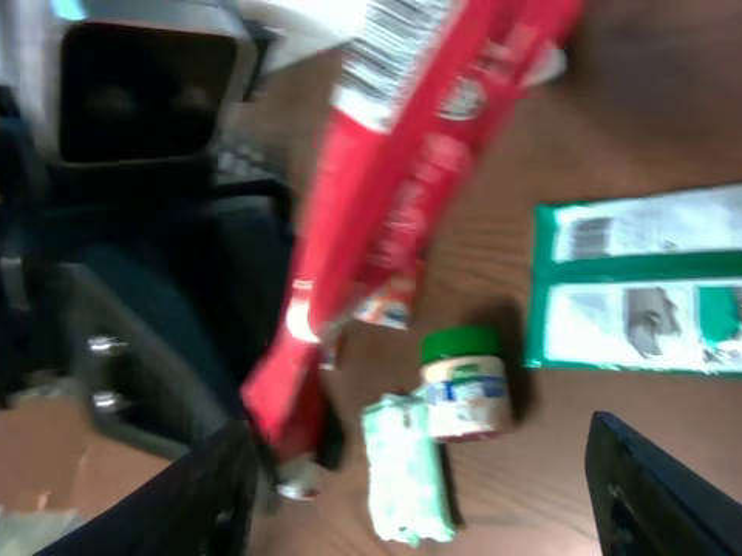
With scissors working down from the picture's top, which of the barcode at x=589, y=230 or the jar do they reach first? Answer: the barcode
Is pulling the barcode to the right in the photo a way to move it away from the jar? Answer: yes
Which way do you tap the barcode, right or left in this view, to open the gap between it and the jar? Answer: right
